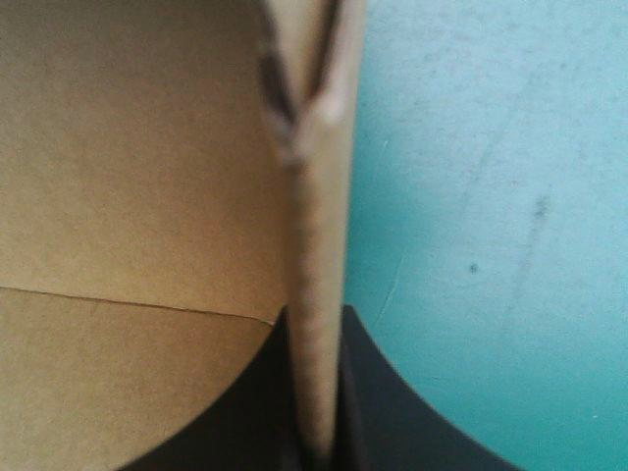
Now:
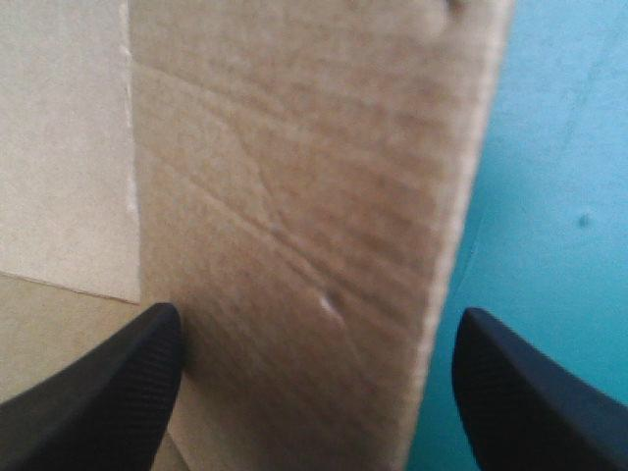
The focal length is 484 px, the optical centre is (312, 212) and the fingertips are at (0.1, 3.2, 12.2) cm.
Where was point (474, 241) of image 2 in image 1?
[394, 278]
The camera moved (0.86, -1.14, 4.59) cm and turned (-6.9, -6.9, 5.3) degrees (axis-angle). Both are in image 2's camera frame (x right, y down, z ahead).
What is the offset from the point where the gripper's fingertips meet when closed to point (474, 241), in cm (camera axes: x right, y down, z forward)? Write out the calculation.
Match in image 1: (394, 278)
Lens distortion: small
Without the rotation = (394, 278) rotated by (6.9, 6.9, -5.3) degrees = (458, 210)
Parallax in y = 210 - 241 = -31 px
Pixels from centre = 210 - 212 = -2 px
Depth = (focal length × move down - pixels from centre × move ahead) / parallax = (484 × (-1.14) - (-2) × 4.59) / (-31) = (-551.76 - (-9.18)) / (-31) = -542.58 / (-31) = 17.5 cm
Right of the camera = (x - centre x) × depth / focal length = (474 - 312) × 17.5 / 484 = 5.9 cm
Down from the camera = (y - centre y) × depth / focal length = (241 - 212) × 17.5 / 484 = 1.0 cm
From the fingertips = (right, down, depth) - fingertips = (5.9, 1.0, 17.5) - (0.1, 3.2, 12.2) = (5.8, -2.2, 5.3) cm
Would closing now pinch that exact spot? no
